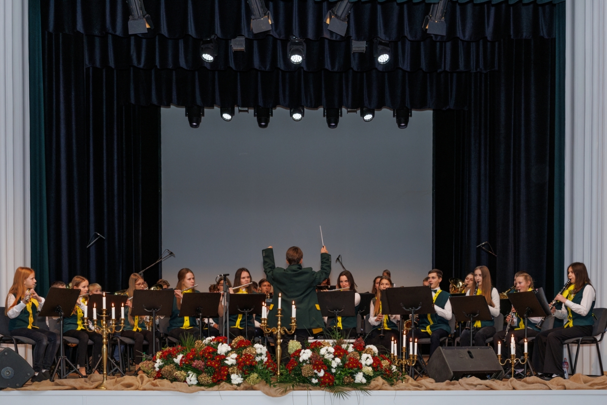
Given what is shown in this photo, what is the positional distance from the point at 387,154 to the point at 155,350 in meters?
5.25

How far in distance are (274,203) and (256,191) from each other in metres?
0.34

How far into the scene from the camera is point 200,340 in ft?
17.0

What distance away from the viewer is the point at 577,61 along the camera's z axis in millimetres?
6918

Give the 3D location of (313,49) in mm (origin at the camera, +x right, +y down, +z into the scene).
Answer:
(121, -1839, 8078)

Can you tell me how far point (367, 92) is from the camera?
29.6 ft

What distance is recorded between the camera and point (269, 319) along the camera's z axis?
20.4 feet

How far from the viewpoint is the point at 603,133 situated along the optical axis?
6.57 metres

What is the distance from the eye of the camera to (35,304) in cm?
614

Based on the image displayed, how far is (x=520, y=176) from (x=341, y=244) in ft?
10.9

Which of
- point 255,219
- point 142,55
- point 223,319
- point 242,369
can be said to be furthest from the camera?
point 255,219

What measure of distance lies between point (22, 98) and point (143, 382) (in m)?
3.29

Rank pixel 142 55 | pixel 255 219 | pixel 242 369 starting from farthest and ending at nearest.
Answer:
pixel 255 219 > pixel 142 55 > pixel 242 369

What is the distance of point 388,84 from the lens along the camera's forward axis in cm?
911

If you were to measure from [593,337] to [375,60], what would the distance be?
3932 mm

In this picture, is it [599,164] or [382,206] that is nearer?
[599,164]

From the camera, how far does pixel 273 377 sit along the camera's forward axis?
4648 millimetres

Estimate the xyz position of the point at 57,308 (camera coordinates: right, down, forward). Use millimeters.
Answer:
(-2071, 894, 5641)

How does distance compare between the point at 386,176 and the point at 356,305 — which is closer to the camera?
the point at 356,305

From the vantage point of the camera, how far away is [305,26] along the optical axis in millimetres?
6883

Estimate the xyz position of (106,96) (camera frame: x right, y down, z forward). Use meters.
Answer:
(-2.63, -1.41, 8.95)

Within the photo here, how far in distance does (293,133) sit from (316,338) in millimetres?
4378

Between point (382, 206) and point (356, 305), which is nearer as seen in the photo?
point (356, 305)
